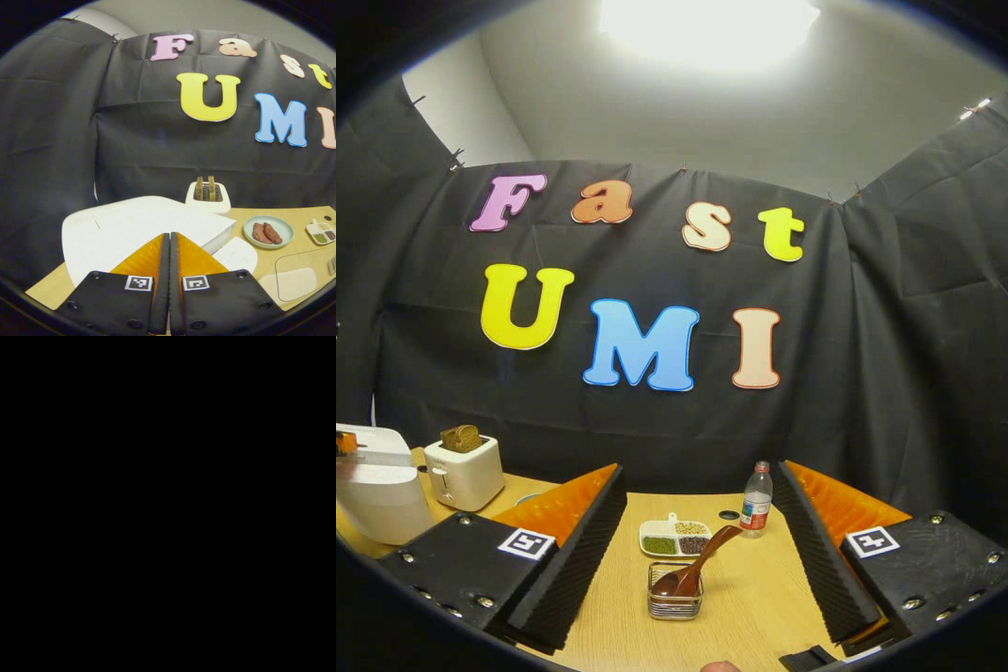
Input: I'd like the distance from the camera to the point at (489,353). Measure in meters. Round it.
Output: About 0.90 m.
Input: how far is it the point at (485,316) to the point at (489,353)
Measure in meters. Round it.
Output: That's roughly 0.15 m.
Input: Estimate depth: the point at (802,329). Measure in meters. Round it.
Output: 1.00 m from the camera.
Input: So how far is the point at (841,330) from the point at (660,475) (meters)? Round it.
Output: Around 0.84 m, point to point.
